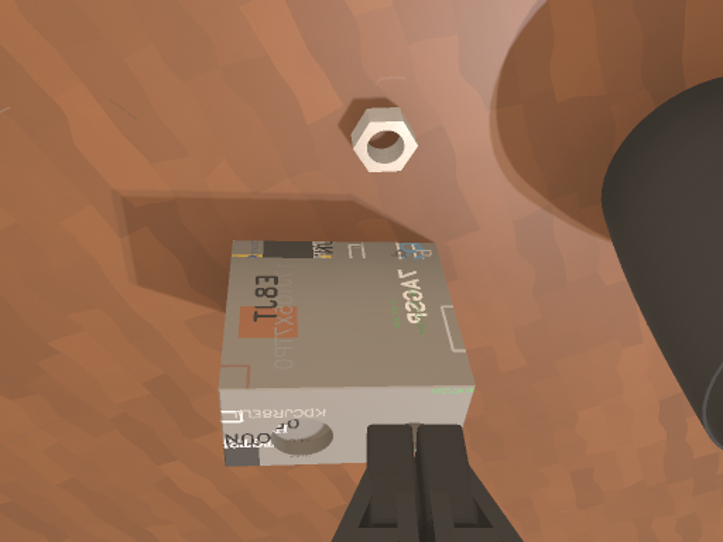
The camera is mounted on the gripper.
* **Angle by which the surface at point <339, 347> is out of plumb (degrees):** 0 deg
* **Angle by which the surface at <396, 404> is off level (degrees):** 0 deg
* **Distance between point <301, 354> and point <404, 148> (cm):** 8 centimeters
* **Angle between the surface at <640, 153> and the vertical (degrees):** 8 deg
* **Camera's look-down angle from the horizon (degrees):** 49 deg
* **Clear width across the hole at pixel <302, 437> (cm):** 2 centimeters
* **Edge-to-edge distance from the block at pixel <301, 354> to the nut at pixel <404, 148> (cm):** 4 centimeters
